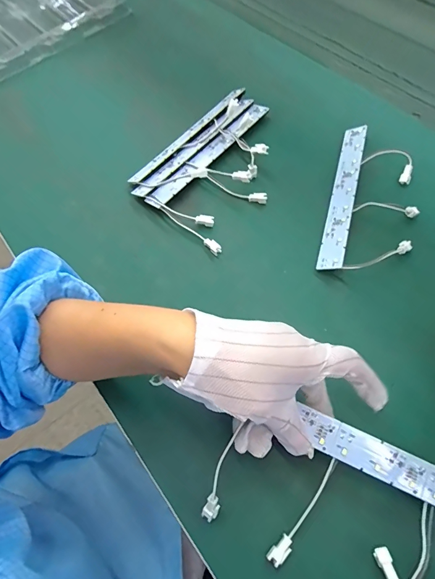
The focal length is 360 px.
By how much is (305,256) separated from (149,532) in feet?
1.090

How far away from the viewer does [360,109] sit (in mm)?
436

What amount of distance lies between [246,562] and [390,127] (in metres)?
0.457

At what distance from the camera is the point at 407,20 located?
0.569m

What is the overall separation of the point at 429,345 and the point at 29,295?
318 millimetres

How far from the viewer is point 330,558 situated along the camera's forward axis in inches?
9.53

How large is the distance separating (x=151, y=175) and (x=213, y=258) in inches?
4.93

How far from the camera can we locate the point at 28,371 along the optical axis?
23.4cm

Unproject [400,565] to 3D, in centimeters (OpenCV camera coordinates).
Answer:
(11.8, 17.9, 23.1)

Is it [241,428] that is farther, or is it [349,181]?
[349,181]

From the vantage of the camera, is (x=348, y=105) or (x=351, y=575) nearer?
(x=351, y=575)

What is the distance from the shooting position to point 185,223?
372 mm

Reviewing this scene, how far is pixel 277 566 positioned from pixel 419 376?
7.17 inches

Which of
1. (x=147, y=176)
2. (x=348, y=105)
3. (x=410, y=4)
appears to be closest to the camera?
(x=147, y=176)

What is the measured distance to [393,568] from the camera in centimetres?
23.1

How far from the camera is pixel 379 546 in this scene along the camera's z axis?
240mm

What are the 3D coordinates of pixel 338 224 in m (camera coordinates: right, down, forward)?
(0.120, -0.065, 0.354)

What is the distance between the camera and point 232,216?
1.261 ft

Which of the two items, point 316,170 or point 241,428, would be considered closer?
point 241,428

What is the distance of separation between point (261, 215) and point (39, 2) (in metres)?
0.587

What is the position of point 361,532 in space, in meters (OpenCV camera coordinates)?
(0.100, 0.168, 0.246)

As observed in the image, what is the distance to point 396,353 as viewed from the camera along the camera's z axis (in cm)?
31.3

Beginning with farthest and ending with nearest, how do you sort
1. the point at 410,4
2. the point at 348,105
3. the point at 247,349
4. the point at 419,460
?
the point at 410,4, the point at 348,105, the point at 419,460, the point at 247,349
